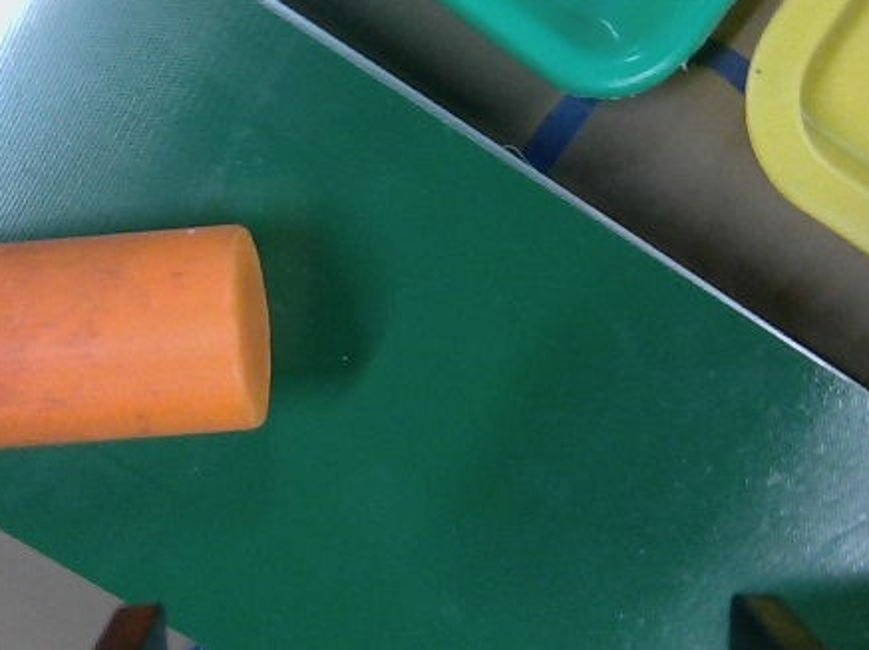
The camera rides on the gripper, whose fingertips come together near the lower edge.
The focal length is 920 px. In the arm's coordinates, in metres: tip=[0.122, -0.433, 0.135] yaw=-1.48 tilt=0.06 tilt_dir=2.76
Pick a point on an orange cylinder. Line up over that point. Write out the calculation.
Orange cylinder: pixel (102, 336)
Going straight down, the gripper lands at: (429, 473)
Error right in the image ≈ -0.064 m
Error up in the image ≈ 0.045 m
Image right, in the arm's axes = (cos(yaw), sin(yaw)) = (cos(-1.48), sin(-1.48)) = (0.091, -0.996)
Image up, in the arm's axes = (-sin(yaw), cos(yaw)) = (0.996, 0.091)
Move = error right * image right + error up * image up = -0.064 * (0.091, -0.996) + 0.045 * (0.996, 0.091) = (0.039, 0.068) m
Target = tip + move = (0.122, -0.433) + (0.039, 0.068) = (0.161, -0.365) m
Distance to move = sqrt(0.039^2 + 0.068^2) = 0.078 m
Already lined up (within 0.02 m)? 0.078 >= 0.02, so no
